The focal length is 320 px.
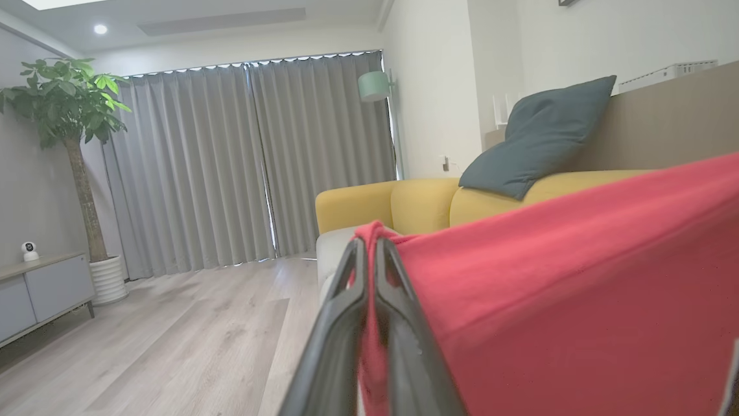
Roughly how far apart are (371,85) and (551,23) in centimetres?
169.8

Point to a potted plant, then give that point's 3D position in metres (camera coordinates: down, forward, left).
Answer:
(64, 104), at (-0.782, 2.285, 2.279)

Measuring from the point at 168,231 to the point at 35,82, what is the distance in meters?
1.63

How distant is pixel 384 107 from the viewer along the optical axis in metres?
3.56

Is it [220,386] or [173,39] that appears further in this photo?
[173,39]

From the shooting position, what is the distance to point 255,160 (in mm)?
3377

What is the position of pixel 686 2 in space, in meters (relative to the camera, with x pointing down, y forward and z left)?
(-0.602, 0.885, -0.926)

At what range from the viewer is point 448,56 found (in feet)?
6.29

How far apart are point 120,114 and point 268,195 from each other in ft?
5.32

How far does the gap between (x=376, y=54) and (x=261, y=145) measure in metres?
1.60

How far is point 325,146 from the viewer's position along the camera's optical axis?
349.5cm

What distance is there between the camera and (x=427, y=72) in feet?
7.54

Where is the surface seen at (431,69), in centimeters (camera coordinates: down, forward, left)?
(-95.4, 221.4, -42.6)

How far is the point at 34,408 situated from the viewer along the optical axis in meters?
1.17

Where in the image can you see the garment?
(569, 278)

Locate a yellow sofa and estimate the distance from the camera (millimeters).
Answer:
(420, 203), 1791 millimeters

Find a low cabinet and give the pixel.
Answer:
[12,297]

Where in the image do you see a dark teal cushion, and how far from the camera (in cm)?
(537,138), 98.8 cm

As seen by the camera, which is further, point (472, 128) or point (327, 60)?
point (327, 60)

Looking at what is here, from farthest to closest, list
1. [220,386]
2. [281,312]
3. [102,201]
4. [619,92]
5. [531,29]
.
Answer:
1. [102,201]
2. [281,312]
3. [531,29]
4. [220,386]
5. [619,92]

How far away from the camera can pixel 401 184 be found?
2436 millimetres

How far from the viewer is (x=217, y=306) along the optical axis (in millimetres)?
2157
